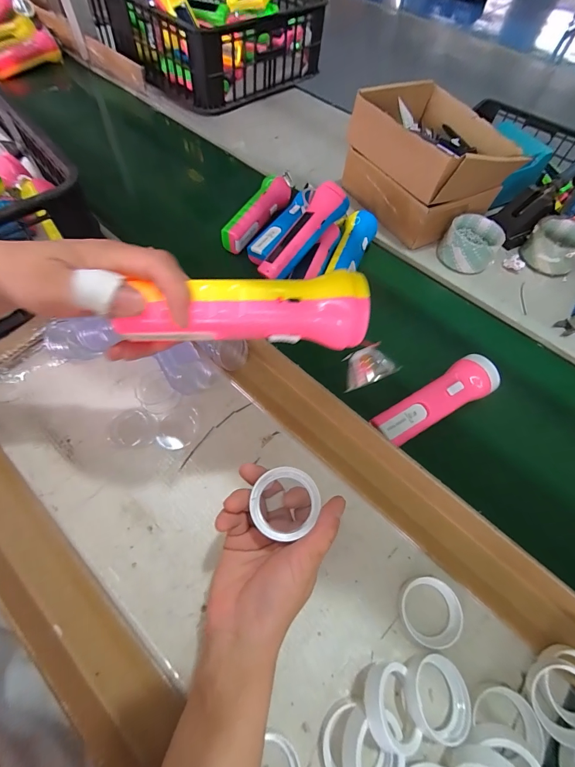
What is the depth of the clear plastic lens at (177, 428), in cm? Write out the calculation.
Edges: (177, 406), (177, 450)
Physical span ≈ 5.0 cm
Span in the image = 450 - 406 = 44 px
Focal length ≈ 340 px
Depth = focal length × physical span / span in the image = 340 × 5.0 / 44 = 38.6 cm
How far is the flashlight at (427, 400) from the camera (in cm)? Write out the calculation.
Edges: (384, 436), (493, 363)
Physical span ≈ 15.7 cm
Span in the image = √((493 - 384)² + (436 - 363)²) = 131 px
Depth = focal length × physical span / span in the image = 340 × 15.7 / 131 = 40.7 cm
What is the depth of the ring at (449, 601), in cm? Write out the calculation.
Edges: (430, 576), (430, 649)
Physical span ≈ 6.7 cm
Span in the image = 649 - 576 = 73 px
Depth = focal length × physical span / span in the image = 340 × 6.7 / 73 = 31.2 cm
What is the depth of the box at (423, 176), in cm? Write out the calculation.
Edges: (355, 99), (489, 208)
Physical span ≈ 29.2 cm
Span in the image = √((489 - 355)² + (208 - 99)²) = 173 px
Depth = focal length × physical span / span in the image = 340 × 29.2 / 173 = 57.4 cm
